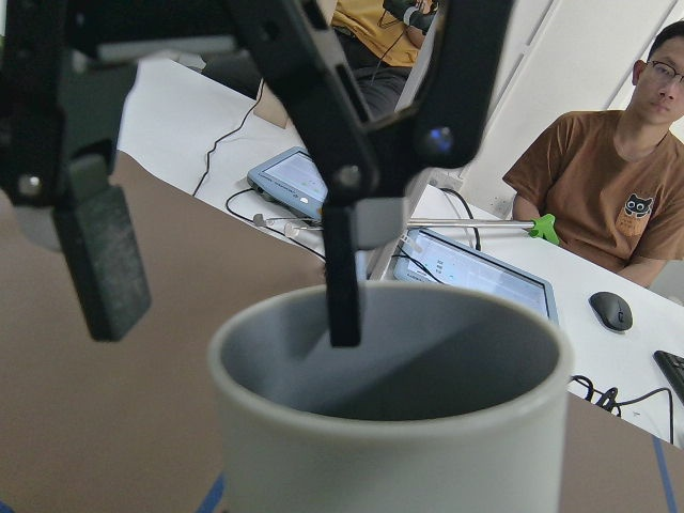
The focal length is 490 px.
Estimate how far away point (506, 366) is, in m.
0.137
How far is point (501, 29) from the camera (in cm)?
10.5
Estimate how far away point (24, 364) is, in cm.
38.3
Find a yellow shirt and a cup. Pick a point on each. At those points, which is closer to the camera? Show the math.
Yellow shirt: at (374, 29), depth: about 144.9 cm
Cup: at (429, 385), depth: about 15.4 cm
Comparison: 15.4 < 144.9
Closer to the camera: cup
